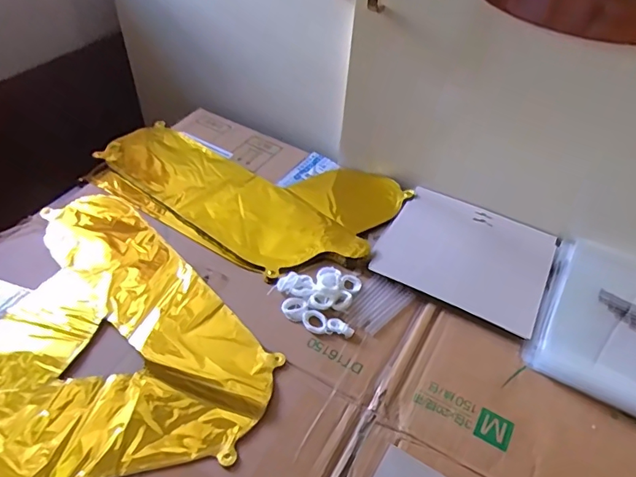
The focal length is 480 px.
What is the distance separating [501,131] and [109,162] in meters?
0.553

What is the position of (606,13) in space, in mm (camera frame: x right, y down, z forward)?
(278, -214, 481)

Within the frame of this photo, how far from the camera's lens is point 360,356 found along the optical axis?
50.6cm

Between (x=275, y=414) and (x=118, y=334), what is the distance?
187mm

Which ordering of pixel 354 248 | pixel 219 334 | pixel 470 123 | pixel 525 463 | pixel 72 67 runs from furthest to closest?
1. pixel 72 67
2. pixel 470 123
3. pixel 354 248
4. pixel 219 334
5. pixel 525 463

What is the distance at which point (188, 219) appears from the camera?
0.635m

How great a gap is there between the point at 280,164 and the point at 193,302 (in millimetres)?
283

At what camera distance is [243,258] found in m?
0.591

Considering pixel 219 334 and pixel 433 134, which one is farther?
pixel 433 134

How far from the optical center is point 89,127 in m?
1.109

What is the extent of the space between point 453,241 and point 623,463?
0.989 feet

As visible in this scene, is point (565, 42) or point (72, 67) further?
point (72, 67)

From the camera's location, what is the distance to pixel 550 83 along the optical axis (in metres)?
0.629

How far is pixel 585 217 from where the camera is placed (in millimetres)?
647

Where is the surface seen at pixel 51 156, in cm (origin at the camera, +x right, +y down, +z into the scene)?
(-57.2, -17.3, 107.0)

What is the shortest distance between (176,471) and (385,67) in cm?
53.0

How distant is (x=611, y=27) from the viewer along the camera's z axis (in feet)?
1.583

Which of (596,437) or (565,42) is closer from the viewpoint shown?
(596,437)

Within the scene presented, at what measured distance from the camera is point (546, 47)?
2.008 feet

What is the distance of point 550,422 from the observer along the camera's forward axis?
0.466 meters

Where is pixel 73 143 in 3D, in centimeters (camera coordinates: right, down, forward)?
(-53.4, -20.4, 108.9)

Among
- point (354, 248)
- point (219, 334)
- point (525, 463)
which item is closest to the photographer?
point (525, 463)

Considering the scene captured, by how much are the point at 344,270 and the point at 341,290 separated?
0.134ft
